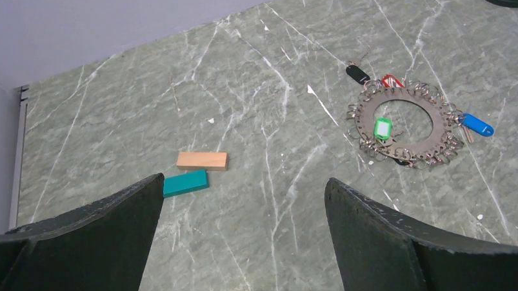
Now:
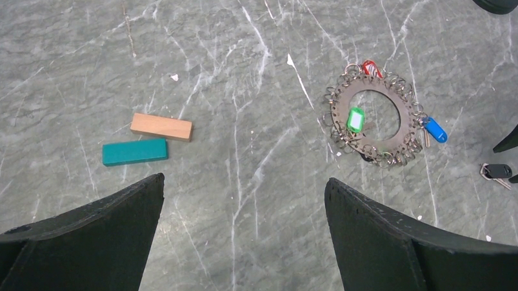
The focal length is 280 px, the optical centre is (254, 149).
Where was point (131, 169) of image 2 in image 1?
[179, 199]
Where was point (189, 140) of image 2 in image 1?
[226, 169]
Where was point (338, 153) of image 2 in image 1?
[371, 162]
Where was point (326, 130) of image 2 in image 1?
[354, 142]
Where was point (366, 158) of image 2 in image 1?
[401, 162]
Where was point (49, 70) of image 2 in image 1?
[117, 132]
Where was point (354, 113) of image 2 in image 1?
[380, 122]
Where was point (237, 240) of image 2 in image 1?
[277, 255]
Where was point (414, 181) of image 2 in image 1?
[463, 179]
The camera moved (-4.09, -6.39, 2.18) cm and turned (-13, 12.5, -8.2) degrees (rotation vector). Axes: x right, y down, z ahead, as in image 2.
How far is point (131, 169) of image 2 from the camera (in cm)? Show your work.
In image 1: (179, 199)
Lens distortion: small
Corrected for the turn = (179, 199) rotated by (13, -12.5, 8.2) degrees = (107, 120)
Shift in y = 120 - 169 = -49 px
Pixels from centre = 120 - 149 = -29 px
Depth = (focal length * move down - pixels from centre * move ahead) / shift = (280 * (-6.39) - (-29) * 2.18) / (-49) = (-1789.2 - (-63.22)) / (-49) = -1725.98 / (-49) = 35.2 cm
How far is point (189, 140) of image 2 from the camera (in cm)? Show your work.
In image 1: (226, 169)
Lens distortion: small
Corrected for the turn = (226, 169) rotated by (13, -12.5, 8.2) degrees = (163, 95)
Shift in y = 95 - 140 = -45 px
Pixels from centre = 95 - 149 = -54 px
Depth = (focal length * move down - pixels from centre * move ahead) / shift = (280 * (-6.39) - (-54) * 2.18) / (-45) = (-1789.2 - (-117.72)) / (-45) = -1671.48 / (-45) = 37.1 cm
